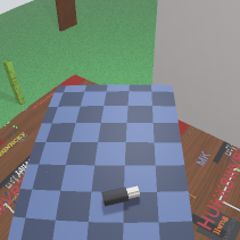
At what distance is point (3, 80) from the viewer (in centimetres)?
221.5

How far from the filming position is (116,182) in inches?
12.28

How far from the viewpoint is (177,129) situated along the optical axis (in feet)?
1.24

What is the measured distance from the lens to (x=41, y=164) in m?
0.34

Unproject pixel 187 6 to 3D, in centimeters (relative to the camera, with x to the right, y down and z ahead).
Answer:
(17.2, -31.8, 60.3)

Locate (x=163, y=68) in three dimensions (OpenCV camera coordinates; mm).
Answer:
(140, -172, 788)

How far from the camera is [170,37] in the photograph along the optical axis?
0.70 meters

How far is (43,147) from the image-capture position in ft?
1.20

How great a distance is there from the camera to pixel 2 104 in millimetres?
1933

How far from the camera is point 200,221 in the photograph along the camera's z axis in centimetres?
26.2

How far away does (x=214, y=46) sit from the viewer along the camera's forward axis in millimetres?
619
